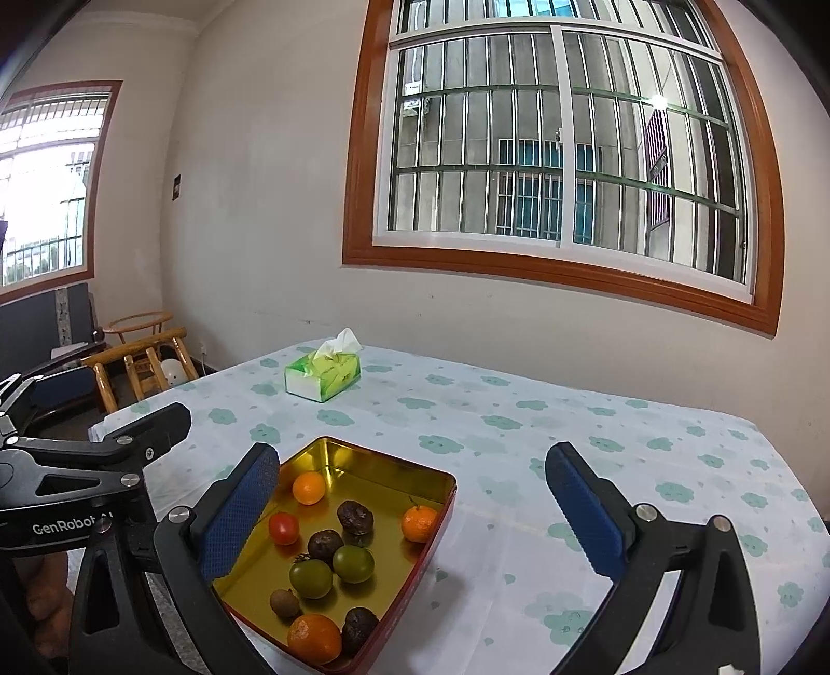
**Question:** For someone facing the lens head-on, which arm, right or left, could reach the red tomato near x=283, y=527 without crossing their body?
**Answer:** right

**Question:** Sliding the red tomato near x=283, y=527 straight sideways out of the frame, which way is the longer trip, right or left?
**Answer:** right

